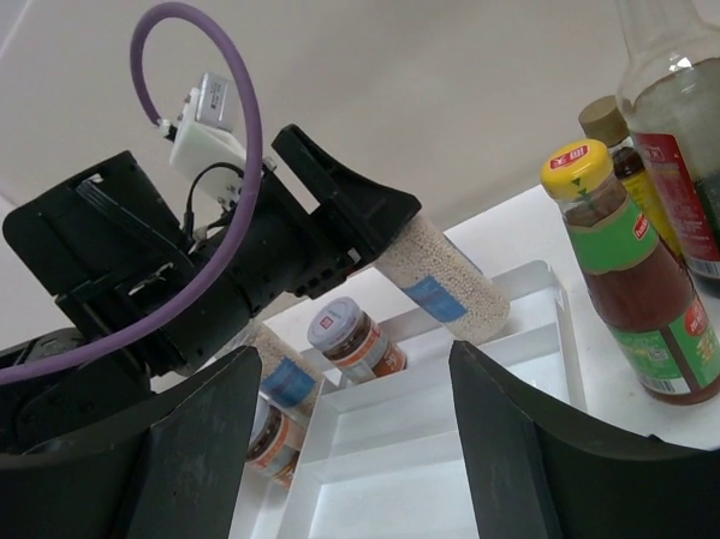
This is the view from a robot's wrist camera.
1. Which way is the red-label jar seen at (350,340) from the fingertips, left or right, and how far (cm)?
1.3 centimeters left.
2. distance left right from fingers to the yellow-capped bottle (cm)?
14.0 centimeters right.
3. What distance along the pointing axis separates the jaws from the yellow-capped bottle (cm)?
Approx. 8.3 centimeters.
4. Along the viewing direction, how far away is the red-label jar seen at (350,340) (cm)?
Approx. 46.0 centimeters.
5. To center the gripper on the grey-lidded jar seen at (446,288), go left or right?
Right.
